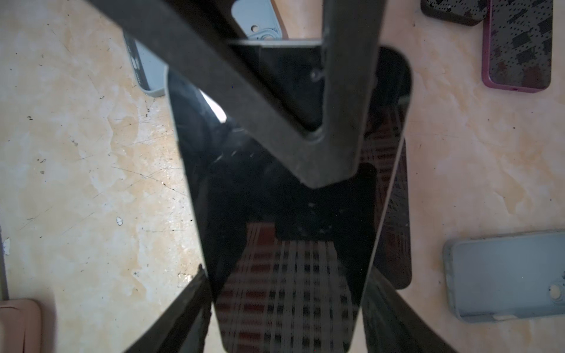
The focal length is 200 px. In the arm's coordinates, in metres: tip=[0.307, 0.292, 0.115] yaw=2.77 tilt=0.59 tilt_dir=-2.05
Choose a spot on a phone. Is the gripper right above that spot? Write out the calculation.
Phone: pixel (471, 12)
Where the gripper would land: (276, 240)
Gap right in the image ≈ 0.209 m
Gap up in the image ≈ 0.226 m
Image right, in the arm's axes = (cos(yaw), sin(yaw)) = (cos(2.77), sin(2.77)) = (-0.932, 0.363)
Image up, in the arm's axes = (-sin(yaw), cos(yaw)) = (-0.363, -0.932)
Move = gap right · image right + gap up · image up = 0.209 · (-0.932, 0.363) + 0.226 · (-0.363, -0.932) = (-0.277, -0.135) m
New position = tip + move = (0.307, 0.292) + (-0.277, -0.135) = (0.030, 0.157) m
Distance to move = √((-0.277)² + (-0.135)²) = 0.308 m
Lined up (within 0.02 m)? 0.308 ≥ 0.02, so no
